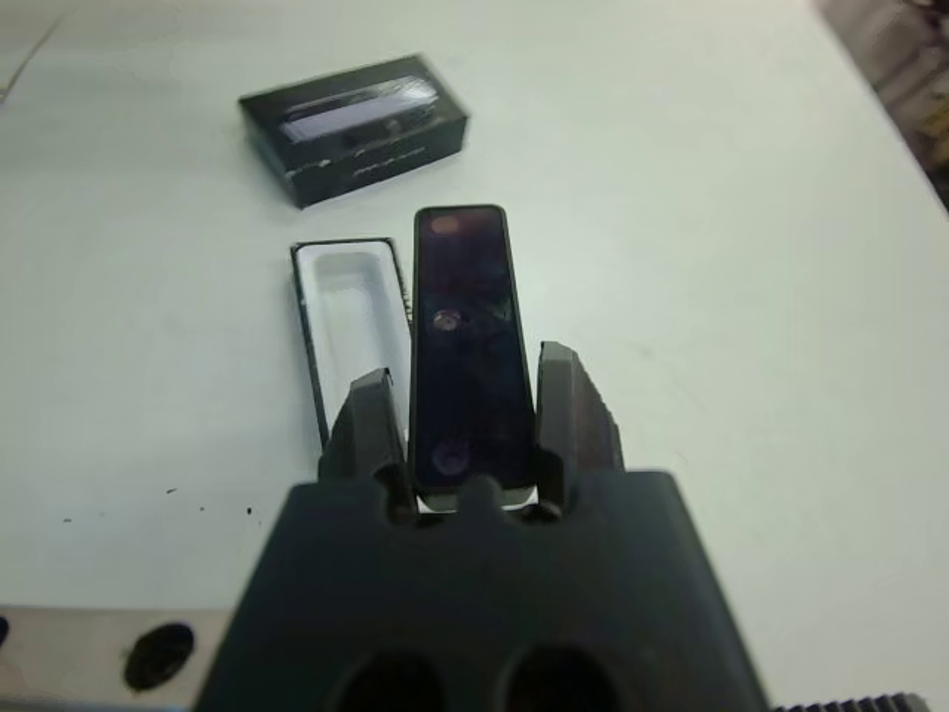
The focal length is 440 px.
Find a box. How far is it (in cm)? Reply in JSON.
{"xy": [344, 132], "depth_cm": 23.1}
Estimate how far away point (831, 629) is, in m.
0.236
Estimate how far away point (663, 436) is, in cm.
24.8
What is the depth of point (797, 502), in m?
0.257
